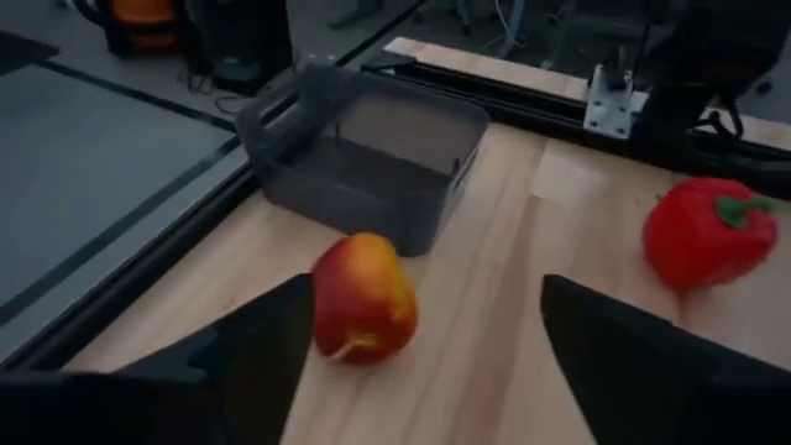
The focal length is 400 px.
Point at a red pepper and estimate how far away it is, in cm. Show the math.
Location: (710, 230)
Opposite edges: (696, 178), (722, 282)
Size in the image = sqrt((722 - 696)^2 + (282 - 178)^2) = 107 px
Real size: about 8.1 cm
Distance from the camera = focal length * real size / size in the image = 400 * 8.1 / 107 = 30.3 cm
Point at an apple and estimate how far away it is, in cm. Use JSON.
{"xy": [363, 289], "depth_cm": 21.5}
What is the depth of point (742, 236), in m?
0.273
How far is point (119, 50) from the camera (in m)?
2.290
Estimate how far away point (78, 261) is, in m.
1.316
